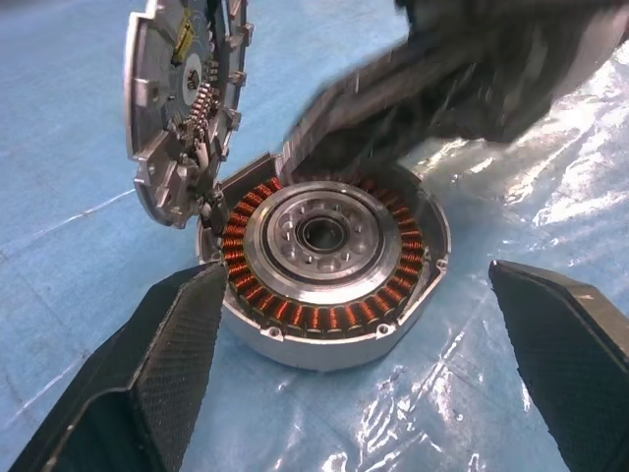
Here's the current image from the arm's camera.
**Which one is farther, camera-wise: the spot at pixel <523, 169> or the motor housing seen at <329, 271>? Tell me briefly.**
The spot at pixel <523, 169> sits farther back.

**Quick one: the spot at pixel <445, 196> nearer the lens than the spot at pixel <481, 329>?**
no

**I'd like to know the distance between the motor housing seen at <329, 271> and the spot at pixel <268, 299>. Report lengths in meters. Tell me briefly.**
About 0.023 meters, straight-line.

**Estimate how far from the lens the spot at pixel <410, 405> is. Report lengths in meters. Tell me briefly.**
About 0.133 meters.

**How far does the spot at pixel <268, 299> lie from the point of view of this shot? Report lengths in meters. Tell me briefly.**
The depth is 0.131 meters.

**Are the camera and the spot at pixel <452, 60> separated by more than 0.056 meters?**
yes

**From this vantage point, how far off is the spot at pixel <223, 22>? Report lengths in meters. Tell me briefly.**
It's 0.130 meters away.

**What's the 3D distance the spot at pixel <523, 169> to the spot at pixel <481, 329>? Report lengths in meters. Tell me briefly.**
Somewhere around 0.110 meters.

